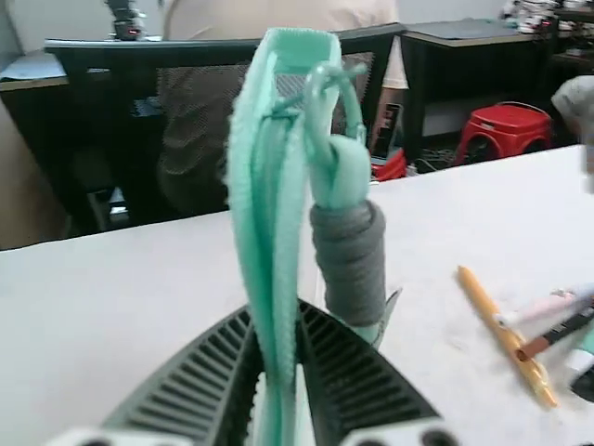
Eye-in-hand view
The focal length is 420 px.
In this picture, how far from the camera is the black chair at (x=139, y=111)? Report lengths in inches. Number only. 23.0
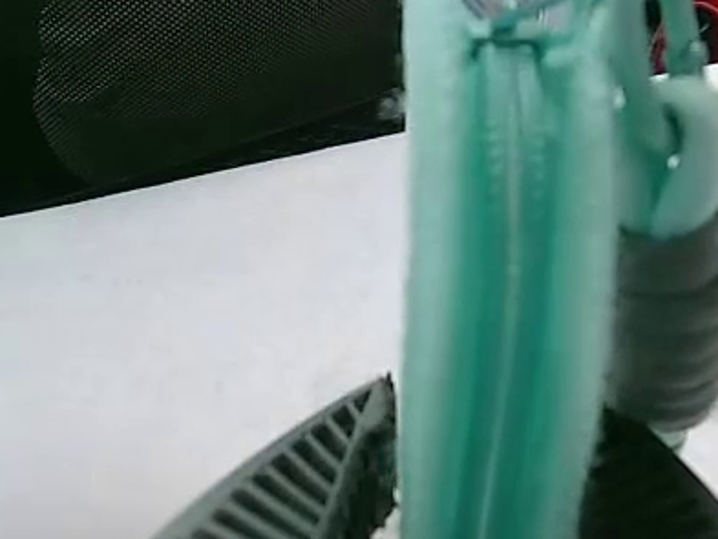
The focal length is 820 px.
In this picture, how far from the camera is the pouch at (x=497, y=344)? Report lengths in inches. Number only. 3.7
